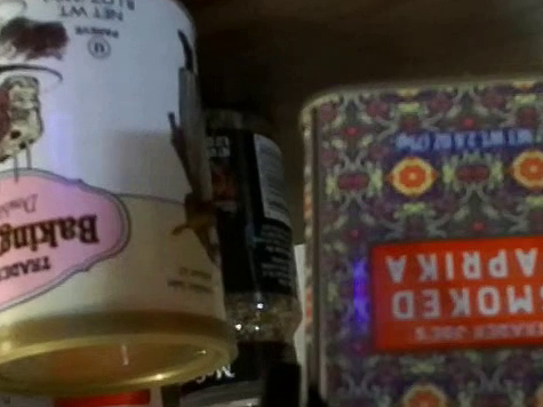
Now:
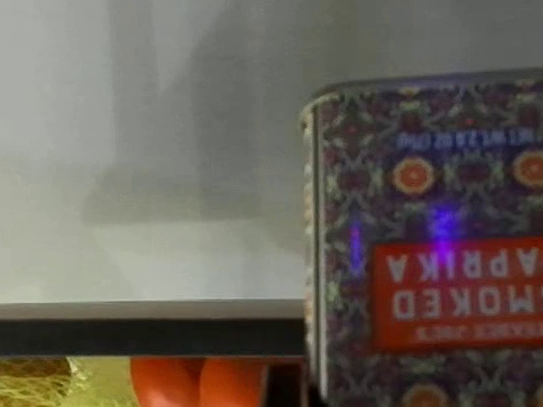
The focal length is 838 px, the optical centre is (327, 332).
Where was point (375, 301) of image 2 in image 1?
moved
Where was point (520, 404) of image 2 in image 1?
moved
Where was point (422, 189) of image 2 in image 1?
moved
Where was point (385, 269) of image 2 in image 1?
moved
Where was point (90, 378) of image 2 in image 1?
out of view
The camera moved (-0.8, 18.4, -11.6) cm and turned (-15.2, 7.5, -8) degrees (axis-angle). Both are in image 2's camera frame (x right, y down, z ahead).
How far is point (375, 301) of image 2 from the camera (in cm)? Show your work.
Same point in image 1: it moved, so can't triangulate
Estimated depth ~ 14.7 cm
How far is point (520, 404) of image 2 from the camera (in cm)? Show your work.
Same point in image 1: it moved, so can't triangulate
Estimated depth ~ 13.7 cm
